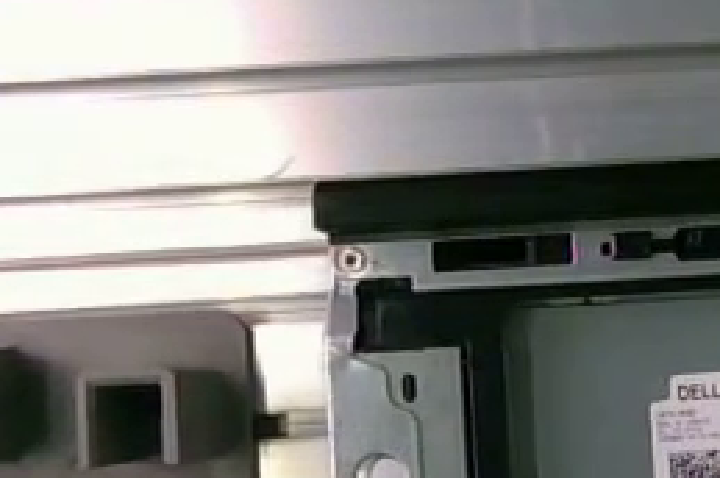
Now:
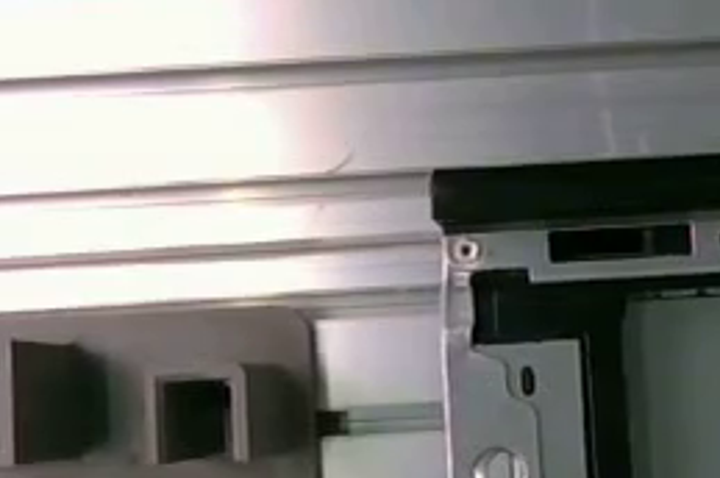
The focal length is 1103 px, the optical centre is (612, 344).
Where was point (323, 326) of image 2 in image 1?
[261, 330]
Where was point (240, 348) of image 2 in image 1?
[172, 353]
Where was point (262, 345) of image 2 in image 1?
[195, 350]
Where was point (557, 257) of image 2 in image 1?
[440, 266]
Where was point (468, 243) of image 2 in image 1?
[353, 252]
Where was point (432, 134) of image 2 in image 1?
[362, 141]
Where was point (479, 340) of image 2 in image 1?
[361, 348]
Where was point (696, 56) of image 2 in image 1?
[630, 63]
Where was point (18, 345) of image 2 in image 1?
out of view
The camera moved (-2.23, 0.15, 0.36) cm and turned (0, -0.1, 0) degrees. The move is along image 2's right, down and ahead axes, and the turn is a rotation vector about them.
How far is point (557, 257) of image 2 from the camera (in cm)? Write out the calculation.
In image 1: (440, 266)
Lens distortion: small
With the camera's turn undone = (440, 266) rotated by (0, 0.1, 0) degrees = (442, 266)
Disparity in x = 442 − 557 = -115 px
Pixels from centre = 442 − 612 = -170 px
Depth = (focal length × move right − pixels from centre × move ahead) ÷ disparity = (1103 × (-2.23) − (-170) × 0.36) ÷ (-115) = (-2459.69 − (-61.2)) ÷ (-115) = -2398.49 ÷ (-115) = 20.9 cm
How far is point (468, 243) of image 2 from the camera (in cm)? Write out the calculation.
In image 1: (353, 252)
Lens distortion: small
With the camera's turn undone = (353, 252) rotated by (0, 0.1, 0) degrees = (355, 252)
Disparity in x = 355 − 468 = -113 px
Pixels from centre = 355 − 612 = -257 px
Depth = (focal length × move right − pixels from centre × move ahead) ÷ disparity = (1103 × (-2.23) − (-257) × 0.36) ÷ (-113) = (-2459.69 − (-92.52)) ÷ (-113) = -2367.17 ÷ (-113) = 20.9 cm
